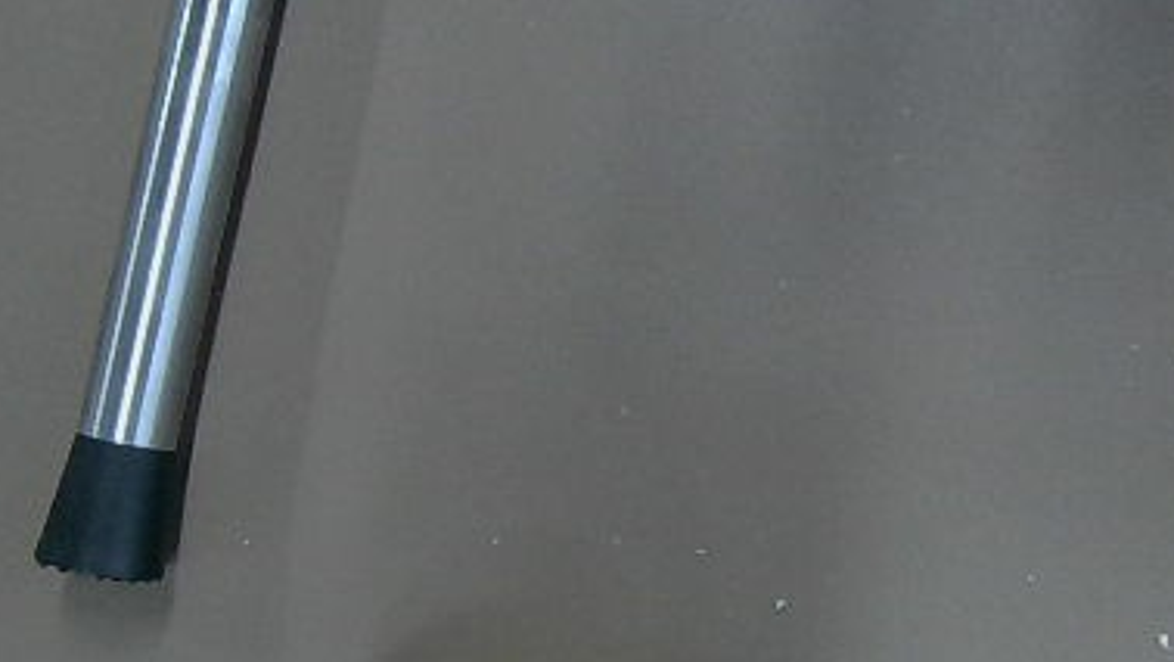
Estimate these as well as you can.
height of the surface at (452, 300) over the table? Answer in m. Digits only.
0.000
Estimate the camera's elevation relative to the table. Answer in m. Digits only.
0.373
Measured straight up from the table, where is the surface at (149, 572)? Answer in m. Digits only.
0.016
